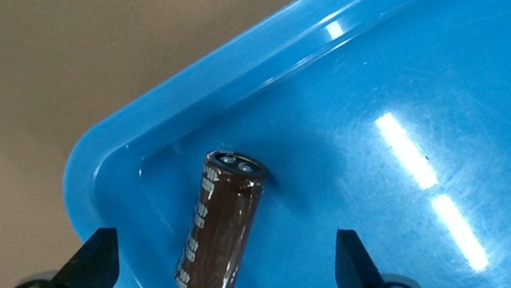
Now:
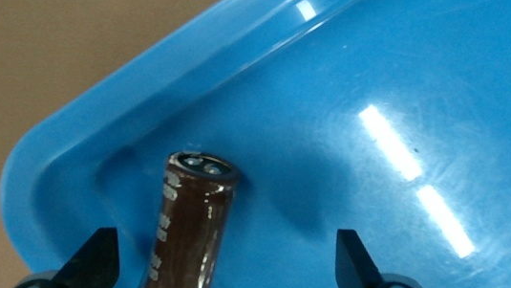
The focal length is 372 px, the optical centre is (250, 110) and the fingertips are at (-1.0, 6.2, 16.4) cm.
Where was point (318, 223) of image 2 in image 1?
[336, 219]
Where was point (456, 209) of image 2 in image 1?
[462, 212]
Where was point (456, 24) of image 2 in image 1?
[466, 45]
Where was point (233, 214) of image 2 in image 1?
[261, 207]
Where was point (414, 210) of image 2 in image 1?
[423, 211]
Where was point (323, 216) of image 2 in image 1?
[340, 213]
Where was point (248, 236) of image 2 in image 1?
[274, 227]
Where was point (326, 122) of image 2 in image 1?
[346, 130]
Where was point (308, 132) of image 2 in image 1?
[329, 138]
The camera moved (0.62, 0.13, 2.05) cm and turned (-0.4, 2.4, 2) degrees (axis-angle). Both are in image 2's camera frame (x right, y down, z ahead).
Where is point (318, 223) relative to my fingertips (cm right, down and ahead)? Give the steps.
Match in image 1: (336, 219)
Lens distortion: small, but the parallax is too slight for a reliable depth
Estimated depth ≈ 16.1 cm
Right of the camera = (x - centre x) · depth / focal length = (318 - 250) · 16.1 / 372 = 2.9 cm
Down from the camera = (y - centre y) · depth / focal length = (223 - 110) · 16.1 / 372 = 4.9 cm
Offset = (right, down, depth) - fingertips = (2.9, 4.9, 16.1) - (-1.0, 6.2, 16.4) = (3.9, -1.3, -0.3) cm
Between the fingers? maybe
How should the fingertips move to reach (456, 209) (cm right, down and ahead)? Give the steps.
Match in image 1: (462, 212)
Lens distortion: small
Without the rotation = (462, 212) rotated by (0.4, -2.4, -2) degrees = (445, 200)
Shift in x = 445 - 456 = -11 px
Pixels from centre = 445 - 250 = 195 px
Depth = (focal length · move right - pixels from centre · move ahead) / shift = (372 · 0.62 - 195 · 2.05) / (-11) = (230.64 - 399.75) / (-11) = -169.11 / (-11) = 15.4 cm
Right of the camera = (x - centre x) · depth / focal length = (456 - 250) · 15.4 / 372 = 8.5 cm
Down from the camera = (y - centre y) · depth / focal length = (209 - 110) · 15.4 / 372 = 4.1 cm
Offset = (right, down, depth) - fingertips = (8.5, 4.1, 15.4) - (-1.0, 6.2, 16.4) = (9.5, -2.1, -1.0) cm
Between the fingers? no
